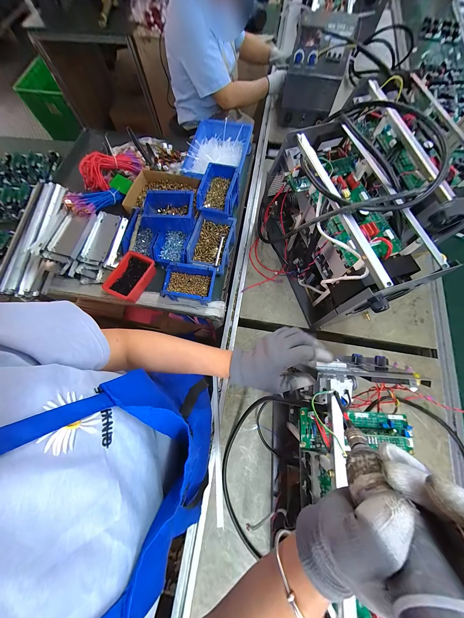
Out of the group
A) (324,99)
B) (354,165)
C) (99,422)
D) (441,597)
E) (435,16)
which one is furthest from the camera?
(435,16)

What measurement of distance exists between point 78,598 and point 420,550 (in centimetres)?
21.6

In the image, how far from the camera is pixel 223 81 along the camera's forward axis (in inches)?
33.04

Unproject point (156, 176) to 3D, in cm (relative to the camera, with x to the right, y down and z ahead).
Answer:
(-27.9, -49.0, 76.1)

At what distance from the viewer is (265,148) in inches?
35.01

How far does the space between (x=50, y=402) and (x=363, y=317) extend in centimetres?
74.1

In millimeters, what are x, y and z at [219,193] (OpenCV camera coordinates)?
(-42, -384, 683)

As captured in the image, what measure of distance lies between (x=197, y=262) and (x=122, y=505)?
0.561 m

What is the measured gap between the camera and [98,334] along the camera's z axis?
28.3 cm

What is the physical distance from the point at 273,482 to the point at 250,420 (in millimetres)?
152

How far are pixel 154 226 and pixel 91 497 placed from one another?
2.042 feet

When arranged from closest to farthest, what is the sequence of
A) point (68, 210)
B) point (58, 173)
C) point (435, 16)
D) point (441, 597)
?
point (441, 597), point (68, 210), point (58, 173), point (435, 16)

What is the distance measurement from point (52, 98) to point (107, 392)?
8.301 ft

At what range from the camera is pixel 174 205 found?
0.638 meters

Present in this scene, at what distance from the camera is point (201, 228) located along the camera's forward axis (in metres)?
0.669

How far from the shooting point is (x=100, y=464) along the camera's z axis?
0.184 metres

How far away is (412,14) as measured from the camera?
1191 mm

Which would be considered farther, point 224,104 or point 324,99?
point 224,104

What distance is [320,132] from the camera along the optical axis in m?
0.513

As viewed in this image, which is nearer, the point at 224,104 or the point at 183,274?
the point at 183,274

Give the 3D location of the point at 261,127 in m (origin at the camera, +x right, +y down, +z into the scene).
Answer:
(0.132, -0.804, 0.913)

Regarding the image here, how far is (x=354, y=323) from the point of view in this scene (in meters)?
0.639

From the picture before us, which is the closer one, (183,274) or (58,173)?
(183,274)
